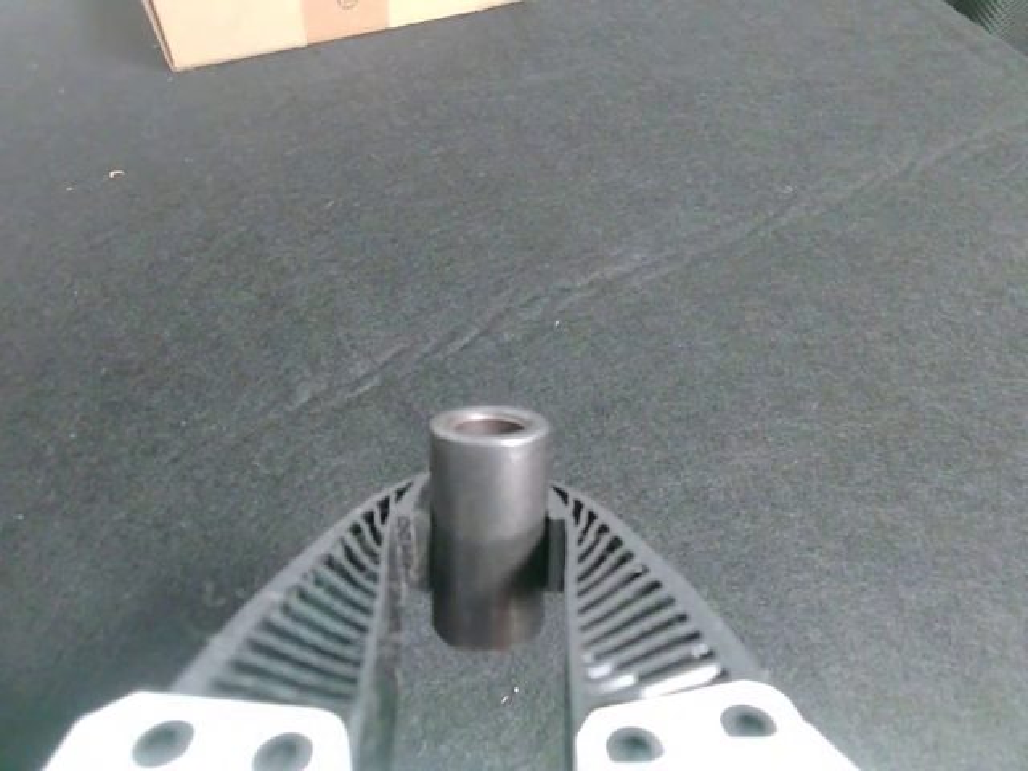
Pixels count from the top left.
Would you mind estimating how wide the dark sleeve is?
1.9 centimeters.
what length is the dark sleeve
1) 7.5 centimeters 2) 4.1 centimeters
2) 4.1 centimeters
